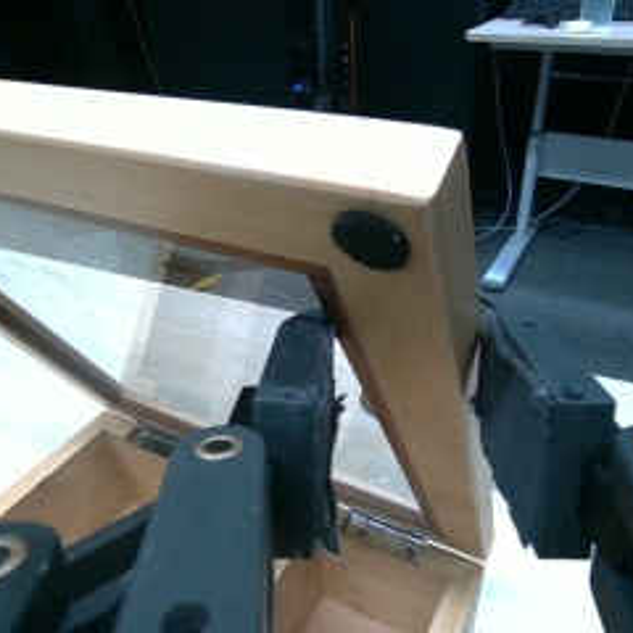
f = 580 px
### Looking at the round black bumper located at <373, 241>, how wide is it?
1.1cm

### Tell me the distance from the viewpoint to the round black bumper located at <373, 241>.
7.2cm

